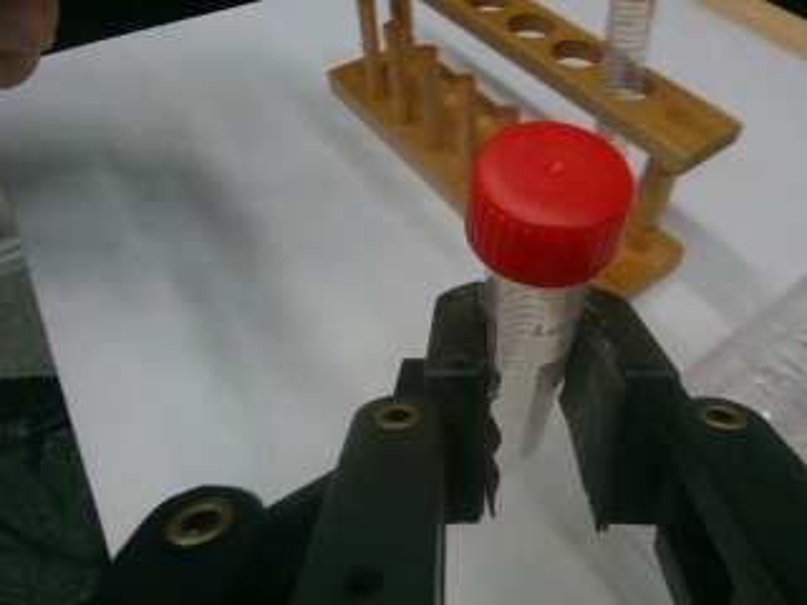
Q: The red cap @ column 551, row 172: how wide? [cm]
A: 1.9 centimeters.
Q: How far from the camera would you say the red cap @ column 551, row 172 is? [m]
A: 0.065 meters.
